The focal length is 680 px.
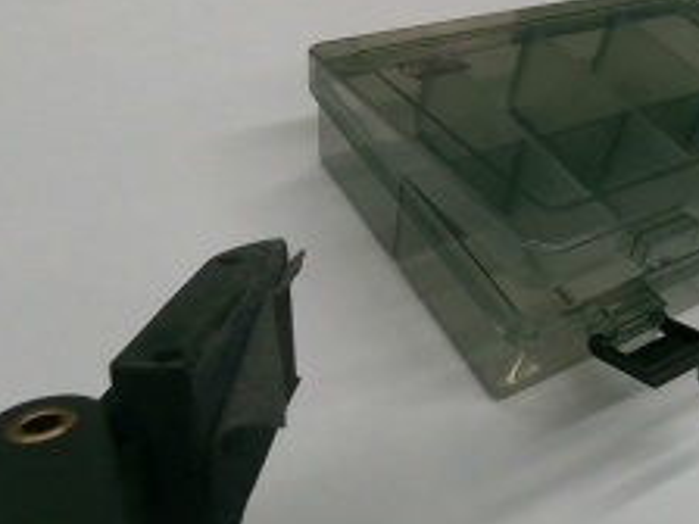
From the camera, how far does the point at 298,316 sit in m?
0.219

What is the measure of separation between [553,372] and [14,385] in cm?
15.4

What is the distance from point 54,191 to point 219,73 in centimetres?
9.5

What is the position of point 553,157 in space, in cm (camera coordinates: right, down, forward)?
(7.4, -3.8, 23.8)

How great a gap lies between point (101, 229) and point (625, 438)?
18.3cm

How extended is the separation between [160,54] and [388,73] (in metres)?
0.120

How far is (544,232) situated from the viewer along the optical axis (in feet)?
0.526

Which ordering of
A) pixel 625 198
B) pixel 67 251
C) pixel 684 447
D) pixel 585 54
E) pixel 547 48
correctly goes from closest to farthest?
pixel 625 198 < pixel 684 447 < pixel 67 251 < pixel 547 48 < pixel 585 54

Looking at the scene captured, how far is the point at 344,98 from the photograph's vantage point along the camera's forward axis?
22.4cm

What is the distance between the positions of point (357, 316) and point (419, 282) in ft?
0.077

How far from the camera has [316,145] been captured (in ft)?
0.919

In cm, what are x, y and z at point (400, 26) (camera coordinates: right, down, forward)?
(2.7, -12.3, 35.2)

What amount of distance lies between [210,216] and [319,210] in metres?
0.039

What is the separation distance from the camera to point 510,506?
0.584ft

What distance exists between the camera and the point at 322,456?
18.7 cm

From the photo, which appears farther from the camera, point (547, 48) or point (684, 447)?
point (547, 48)

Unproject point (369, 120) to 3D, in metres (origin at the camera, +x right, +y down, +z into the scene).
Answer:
(0.007, -0.045, 0.215)

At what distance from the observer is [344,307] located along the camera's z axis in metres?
0.223

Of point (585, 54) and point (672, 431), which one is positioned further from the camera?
point (585, 54)

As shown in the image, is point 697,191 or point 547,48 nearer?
point 697,191

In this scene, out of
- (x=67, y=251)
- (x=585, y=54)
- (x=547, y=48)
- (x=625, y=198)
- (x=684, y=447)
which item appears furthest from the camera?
(x=585, y=54)

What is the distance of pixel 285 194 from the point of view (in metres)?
0.257

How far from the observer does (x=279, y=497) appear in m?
0.178
